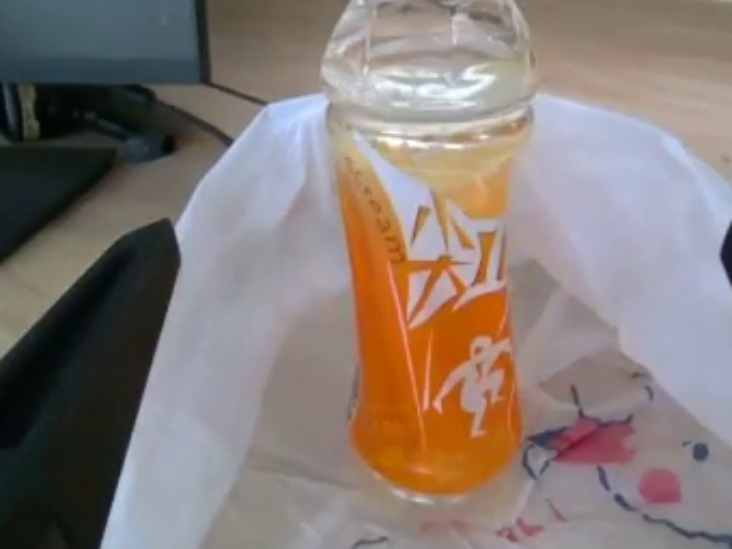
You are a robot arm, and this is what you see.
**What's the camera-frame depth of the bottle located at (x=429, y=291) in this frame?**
about 224 millimeters

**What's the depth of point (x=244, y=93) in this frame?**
about 587 millimeters

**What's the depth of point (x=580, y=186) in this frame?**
about 273 millimeters

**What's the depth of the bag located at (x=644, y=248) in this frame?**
about 270 millimeters

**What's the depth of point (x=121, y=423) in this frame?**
about 94 millimeters

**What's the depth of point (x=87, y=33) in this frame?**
about 445 millimeters

